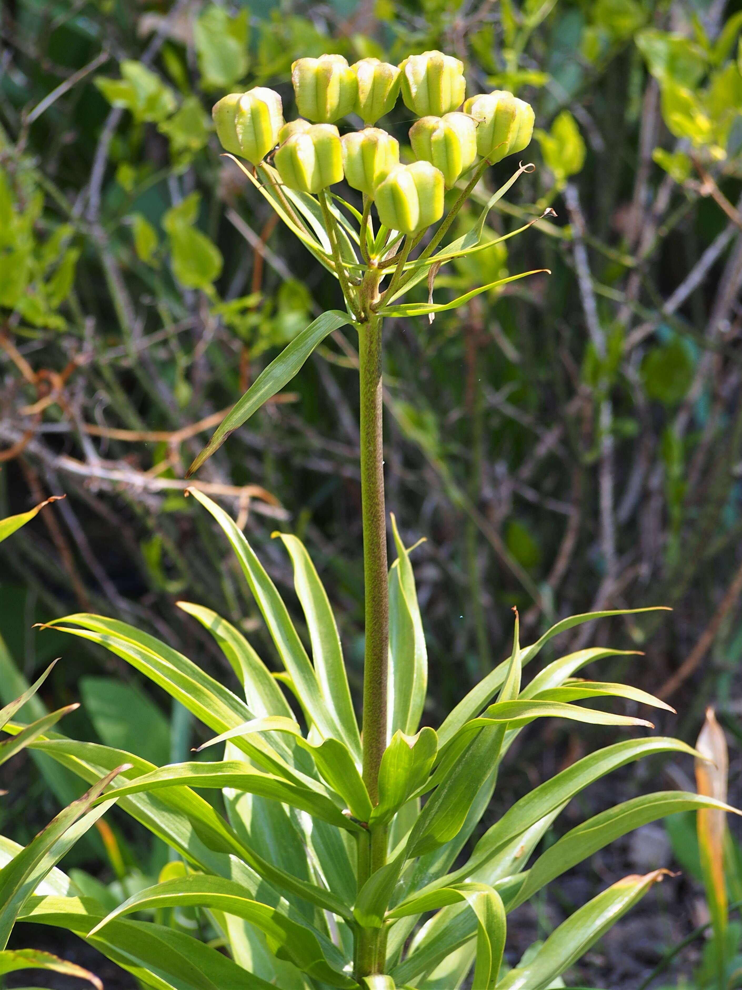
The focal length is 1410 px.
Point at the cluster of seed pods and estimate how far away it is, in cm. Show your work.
Location: (376, 147)
Endpoints: (216, 126), (530, 135)
Span in the image = sqrt((530 - 216)^2 + (135 - 126)^2) = 314 px
True span: about 14.0 cm
Depth = focal length * true span / span in the image = 1410 * 14.0 / 314 = 62.9 cm
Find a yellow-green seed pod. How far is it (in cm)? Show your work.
Location: (249, 123)
Endpoints: (236, 153), (263, 86)
Span in the image = sqrt((263 - 236)^2 + (153 - 86)^2) = 72 px
True span: about 3.2 cm
Depth = focal length * true span / span in the image = 1410 * 3.2 / 72 = 62.7 cm
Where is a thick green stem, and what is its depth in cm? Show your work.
Location: (374, 629)
Endpoints: (369, 975), (374, 317)
Span in the image = sqrt((374 - 369)^2 + (975 - 317)^2) = 658 px
True span: about 31.3 cm
Depth = focal length * true span / span in the image = 1410 * 31.3 / 658 = 67.1 cm
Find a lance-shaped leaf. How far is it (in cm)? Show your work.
Location: (187, 825)
Endpoints: (41, 742), (341, 914)
Span in the image = sqrt((341 - 41)^2 + (914 - 742)^2) = 346 px
True span: about 18.3 cm
Depth = focal length * true span / span in the image = 1410 * 18.3 / 346 = 74.6 cm
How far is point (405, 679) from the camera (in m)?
0.81
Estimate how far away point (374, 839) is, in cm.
75.1
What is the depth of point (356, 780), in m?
0.71
